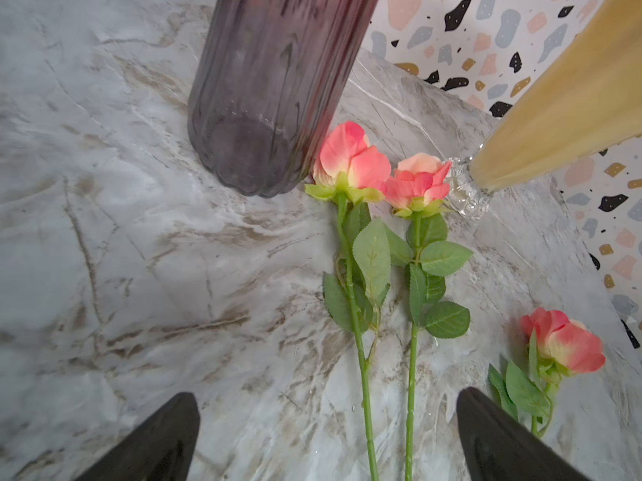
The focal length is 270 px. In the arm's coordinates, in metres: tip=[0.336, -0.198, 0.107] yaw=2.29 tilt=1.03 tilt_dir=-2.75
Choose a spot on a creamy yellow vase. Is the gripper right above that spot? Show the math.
Creamy yellow vase: pixel (614, 100)
Going straight down, the gripper lands at: (254, 402)
Error right in the picture ≈ 0.231 m
Error up in the picture ≈ 0.209 m
Picture right, in the arm's axes = (cos(yaw), sin(yaw)) = (cos(2.29), sin(2.29)) = (-0.659, 0.752)
Picture up, in the arm's axes = (-sin(yaw), cos(yaw)) = (-0.752, -0.659)
Move = error right * picture right + error up * picture up = 0.231 * (-0.659, 0.752) + 0.209 * (-0.752, -0.659) = (-0.309, 0.036) m
New position = tip + move = (0.336, -0.198) + (-0.309, 0.036) = (0.027, -0.162) m
Length of the move = sqrt((-0.309)^2 + 0.036^2) = 0.311 m
Lined up (within 0.02 m)? 0.311 >= 0.02, so no
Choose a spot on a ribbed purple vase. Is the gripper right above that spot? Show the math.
Ribbed purple vase: pixel (271, 104)
Going straight down, the gripper lands at: (254, 402)
Error right in the picture ≈ -0.030 m (measured in the arm's xy plane; from this camera angle, the point appears right of the landing spot)
Error up in the picture ≈ 0.145 m
Picture right, in the arm's axes = (cos(yaw), sin(yaw)) = (cos(2.29), sin(2.29)) = (-0.659, 0.752)
Picture up, in the arm's axes = (-sin(yaw), cos(yaw)) = (-0.752, -0.659)
Move = error right * picture right + error up * picture up = -0.030 * (-0.659, 0.752) + 0.145 * (-0.752, -0.659) = (-0.089, -0.118) m
New position = tip + move = (0.336, -0.198) + (-0.089, -0.118) = (0.247, -0.316) m
Length of the move = sqrt((-0.089)^2 + (-0.118)^2) = 0.148 m
Lined up (within 0.02 m)? 0.148 >= 0.02, so no
